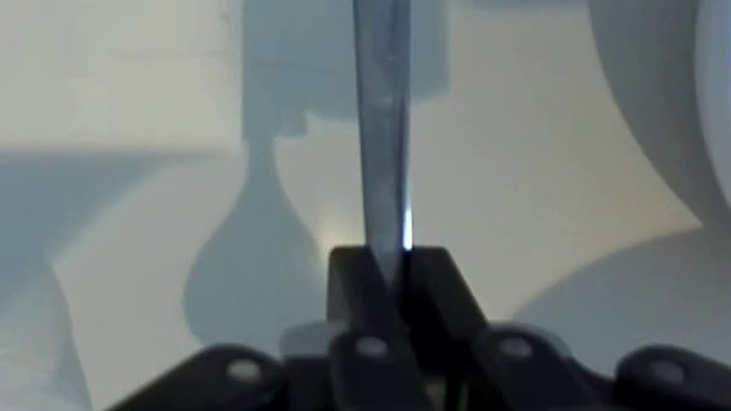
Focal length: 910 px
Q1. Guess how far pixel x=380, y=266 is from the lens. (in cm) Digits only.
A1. 16.2

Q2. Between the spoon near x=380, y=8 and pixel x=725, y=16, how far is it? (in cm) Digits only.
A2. 9.0

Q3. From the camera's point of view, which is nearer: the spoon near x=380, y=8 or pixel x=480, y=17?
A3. spoon near x=380, y=8

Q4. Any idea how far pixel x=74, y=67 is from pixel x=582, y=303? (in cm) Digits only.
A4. 16.1

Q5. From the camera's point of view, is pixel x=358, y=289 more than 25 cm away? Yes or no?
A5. no

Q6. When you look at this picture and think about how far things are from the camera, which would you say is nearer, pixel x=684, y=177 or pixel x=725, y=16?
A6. pixel x=725, y=16

